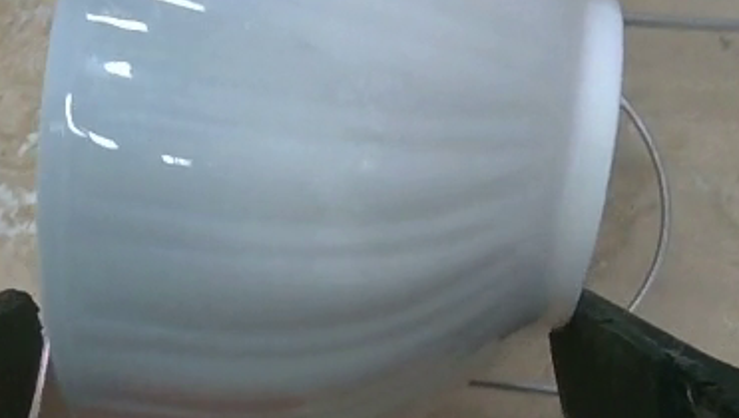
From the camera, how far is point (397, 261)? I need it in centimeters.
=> 10.2 centimeters
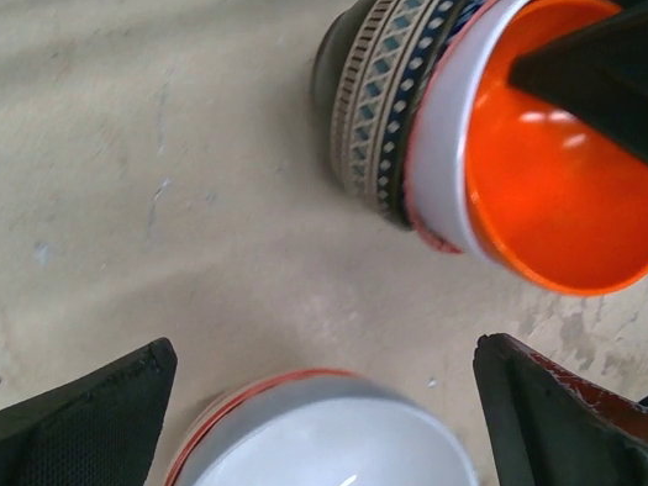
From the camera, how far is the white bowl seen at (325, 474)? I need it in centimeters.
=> 18.3 centimeters
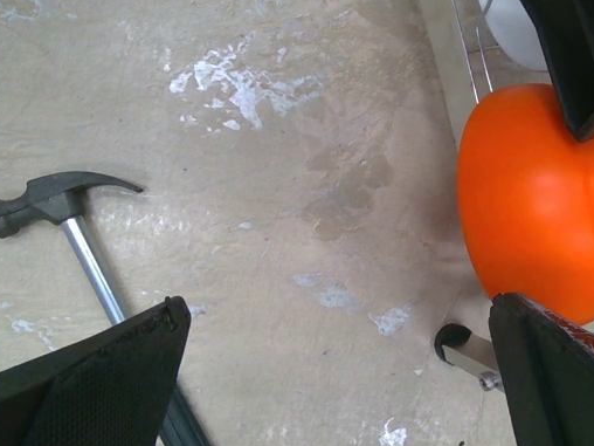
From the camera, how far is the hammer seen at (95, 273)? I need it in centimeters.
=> 25.1 centimeters
